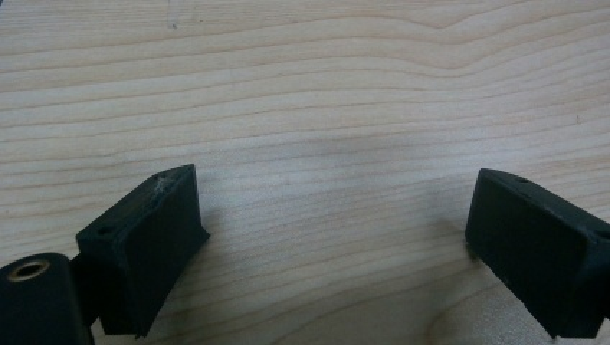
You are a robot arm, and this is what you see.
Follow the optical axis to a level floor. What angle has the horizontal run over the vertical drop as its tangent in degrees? 26
